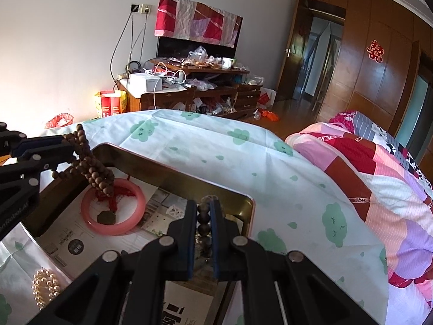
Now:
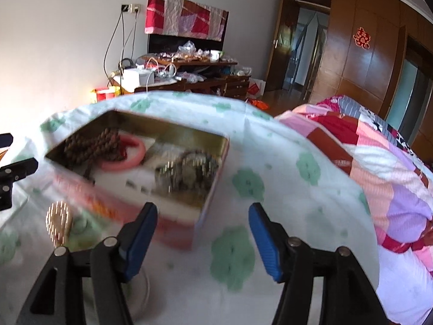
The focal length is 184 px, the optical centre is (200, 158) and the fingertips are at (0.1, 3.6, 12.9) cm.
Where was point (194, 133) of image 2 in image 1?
[208, 186]
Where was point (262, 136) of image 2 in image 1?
[286, 179]
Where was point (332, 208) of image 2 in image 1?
[354, 274]
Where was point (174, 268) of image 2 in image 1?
out of view
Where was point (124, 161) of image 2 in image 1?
[119, 220]
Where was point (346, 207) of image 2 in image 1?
[367, 270]
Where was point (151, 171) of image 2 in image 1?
[152, 238]
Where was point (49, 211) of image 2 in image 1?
[34, 278]
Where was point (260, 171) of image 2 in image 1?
[283, 233]
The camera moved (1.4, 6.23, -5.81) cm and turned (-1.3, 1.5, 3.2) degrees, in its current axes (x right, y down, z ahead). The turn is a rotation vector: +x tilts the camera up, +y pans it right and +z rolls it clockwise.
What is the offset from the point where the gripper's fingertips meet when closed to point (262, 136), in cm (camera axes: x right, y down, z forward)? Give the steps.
Match in image 1: (286, 179)
Lens distortion: too large to triangulate
Estimated depth ≈ 33.2 cm
Right of the camera ≈ 11.7 cm
Down from the camera ≈ -4.2 cm
From the fingertips = (right, down, depth) − fingertips = (11.7, -4.2, 33.2) − (0.1, 3.6, 12.9) = (11.6, -7.8, 20.3) cm
Is that point where the fingertips would close? no
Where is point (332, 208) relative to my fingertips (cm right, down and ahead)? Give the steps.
Match in image 1: (354, 274)
Lens distortion: too large to triangulate
Estimated depth ≈ 19.7 cm
Right of the camera ≈ 18.0 cm
Down from the camera ≈ 6.7 cm
From the fingertips = (right, down, depth) − fingertips = (18.0, 6.7, 19.7) − (0.1, 3.6, 12.9) = (17.9, 3.1, 6.8) cm
Is that point where the fingertips would close? no
